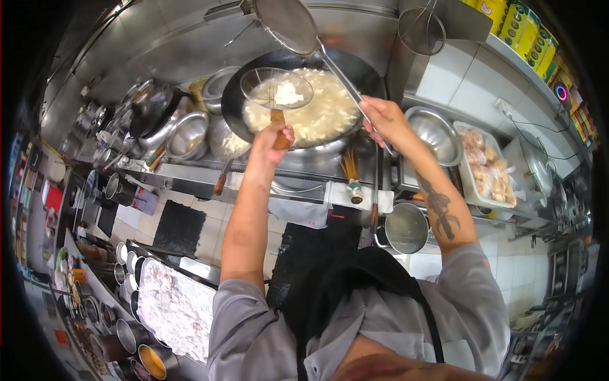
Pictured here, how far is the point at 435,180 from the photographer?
290mm

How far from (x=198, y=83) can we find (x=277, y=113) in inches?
39.07

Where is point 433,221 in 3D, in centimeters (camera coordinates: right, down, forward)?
(24.8, 5.3, 31.9)

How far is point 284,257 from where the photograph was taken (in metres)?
1.434

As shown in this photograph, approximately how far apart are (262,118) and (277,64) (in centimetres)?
35.2

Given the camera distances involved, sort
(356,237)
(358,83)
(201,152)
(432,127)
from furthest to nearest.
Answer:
(356,237) → (201,152) → (358,83) → (432,127)

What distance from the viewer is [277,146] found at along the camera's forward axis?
1.312 feet

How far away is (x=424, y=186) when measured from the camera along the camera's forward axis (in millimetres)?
310

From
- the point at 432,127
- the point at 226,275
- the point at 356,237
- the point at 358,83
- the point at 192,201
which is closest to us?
the point at 226,275

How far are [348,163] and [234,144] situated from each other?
572 mm

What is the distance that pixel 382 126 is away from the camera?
1.005ft

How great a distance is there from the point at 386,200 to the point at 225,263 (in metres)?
0.647

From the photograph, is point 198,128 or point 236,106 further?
point 198,128

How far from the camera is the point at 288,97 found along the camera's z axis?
0.632m

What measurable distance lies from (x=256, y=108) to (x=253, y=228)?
65.6cm

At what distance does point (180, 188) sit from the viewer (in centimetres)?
150.9

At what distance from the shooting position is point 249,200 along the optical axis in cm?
36.8

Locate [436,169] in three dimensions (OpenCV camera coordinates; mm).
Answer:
(232, -43, 289)

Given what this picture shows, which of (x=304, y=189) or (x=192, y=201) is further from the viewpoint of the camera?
(x=192, y=201)

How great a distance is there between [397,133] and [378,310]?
0.279 metres

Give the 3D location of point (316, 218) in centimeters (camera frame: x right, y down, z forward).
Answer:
(5.3, 12.3, 100.2)

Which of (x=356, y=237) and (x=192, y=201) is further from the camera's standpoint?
(x=192, y=201)

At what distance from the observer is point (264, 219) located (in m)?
0.394
